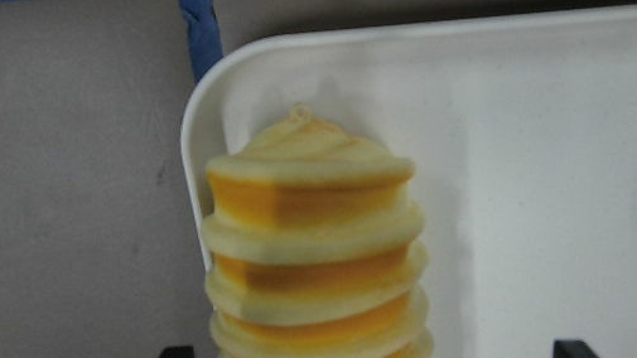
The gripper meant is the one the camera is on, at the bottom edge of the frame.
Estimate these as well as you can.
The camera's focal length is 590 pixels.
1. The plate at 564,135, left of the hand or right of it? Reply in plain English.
Aligning the TCP with the plate at 564,135 requires a shift to the right.
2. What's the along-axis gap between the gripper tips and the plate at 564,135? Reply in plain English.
In the gripper's forward direction, the gap from the tips to the plate at 564,135 measures 3 cm.
